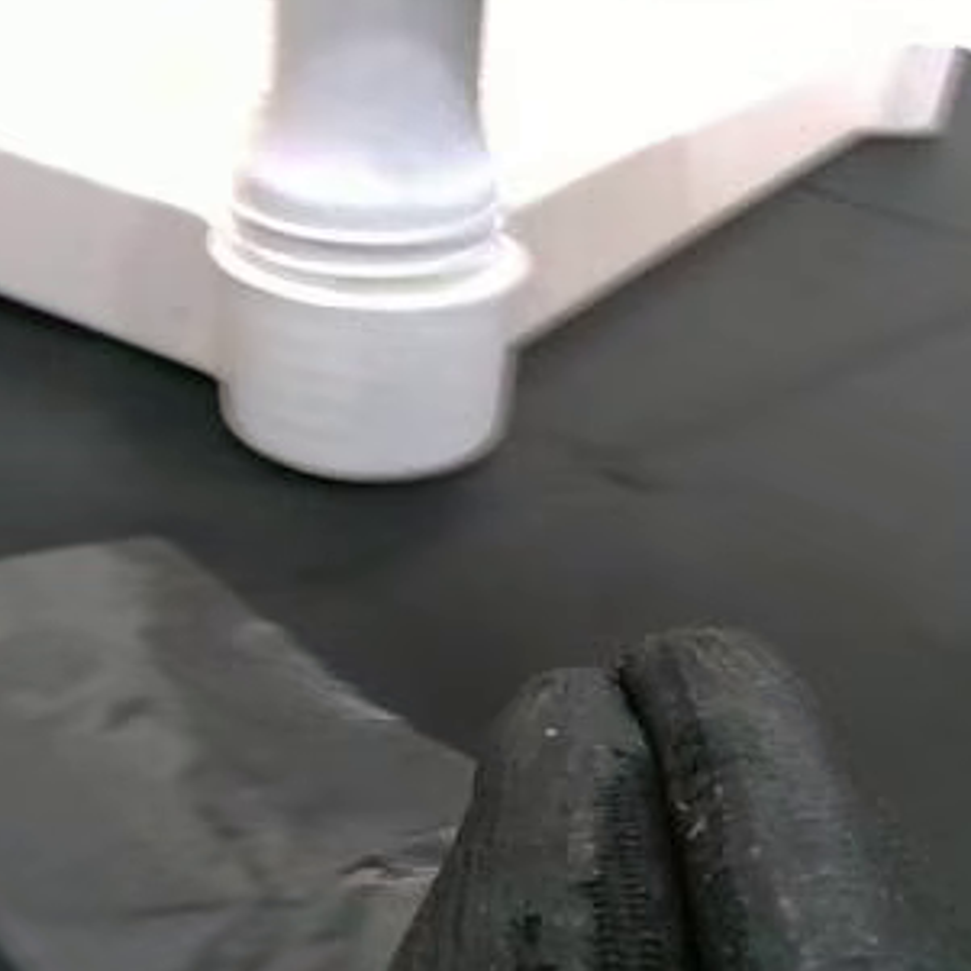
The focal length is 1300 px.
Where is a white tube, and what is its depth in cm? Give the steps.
Location: (372, 266)
Opposite edges: (239, 174), (493, 183)
Apparent size = sqrt((493 - 239)^2 + (183 - 174)^2) = 254 px
Actual size: about 4.5 cm
Depth = focal length * actual size / apparent size = 1300 * 4.5 / 254 = 23.0 cm
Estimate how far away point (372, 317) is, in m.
0.227
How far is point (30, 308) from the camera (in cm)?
28.7
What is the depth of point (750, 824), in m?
0.068
